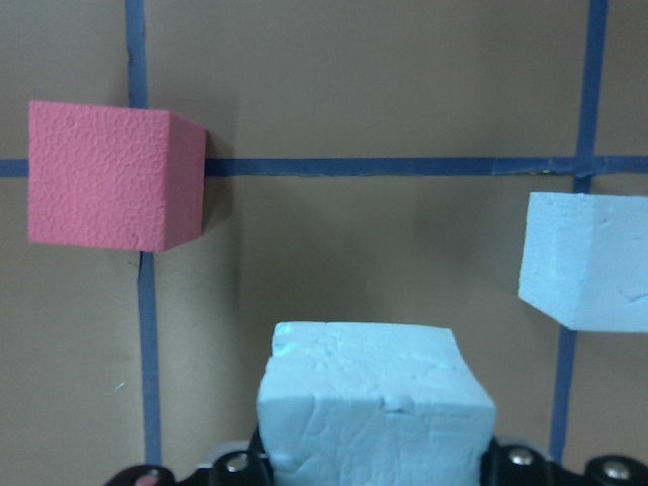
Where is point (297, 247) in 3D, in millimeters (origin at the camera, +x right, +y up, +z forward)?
(-17, -1, 265)

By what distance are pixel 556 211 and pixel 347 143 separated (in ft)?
0.368

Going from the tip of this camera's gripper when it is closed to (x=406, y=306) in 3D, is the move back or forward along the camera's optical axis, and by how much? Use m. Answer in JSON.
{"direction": "forward", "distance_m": 0.109}

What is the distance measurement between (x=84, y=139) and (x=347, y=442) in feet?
0.538

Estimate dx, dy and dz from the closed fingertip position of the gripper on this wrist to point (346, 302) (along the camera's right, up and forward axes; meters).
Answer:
(-0.001, 0.025, 0.109)

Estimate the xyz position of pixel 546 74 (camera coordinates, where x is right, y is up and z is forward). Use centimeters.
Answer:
(11.9, 9.2, 25.4)

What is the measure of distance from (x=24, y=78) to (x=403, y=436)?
26.7 cm

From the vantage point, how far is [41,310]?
0.881 ft

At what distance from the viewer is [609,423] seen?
0.279m

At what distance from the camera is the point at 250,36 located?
25.1 centimetres

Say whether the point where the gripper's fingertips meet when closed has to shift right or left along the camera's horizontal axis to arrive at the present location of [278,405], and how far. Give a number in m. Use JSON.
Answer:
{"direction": "left", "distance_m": 0.024}

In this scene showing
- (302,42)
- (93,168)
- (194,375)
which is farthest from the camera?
(194,375)

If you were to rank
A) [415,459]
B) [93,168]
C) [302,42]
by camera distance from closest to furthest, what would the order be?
[415,459], [93,168], [302,42]

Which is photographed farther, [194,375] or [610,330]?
[194,375]

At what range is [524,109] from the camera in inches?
10.10

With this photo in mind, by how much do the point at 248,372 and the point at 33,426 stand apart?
0.132 meters

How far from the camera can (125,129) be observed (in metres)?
0.197

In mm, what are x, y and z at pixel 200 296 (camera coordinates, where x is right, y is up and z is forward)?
(-72, -29, 268)

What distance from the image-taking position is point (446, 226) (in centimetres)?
26.4

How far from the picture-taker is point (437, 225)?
26.4 centimetres

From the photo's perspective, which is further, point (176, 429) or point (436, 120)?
point (176, 429)

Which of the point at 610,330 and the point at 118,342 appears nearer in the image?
the point at 610,330

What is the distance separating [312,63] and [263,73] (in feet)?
0.088

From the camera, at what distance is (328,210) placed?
26.2 cm

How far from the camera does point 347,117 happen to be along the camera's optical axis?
0.256m

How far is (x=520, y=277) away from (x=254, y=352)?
158 mm

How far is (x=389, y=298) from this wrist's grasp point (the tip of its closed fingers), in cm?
11.4
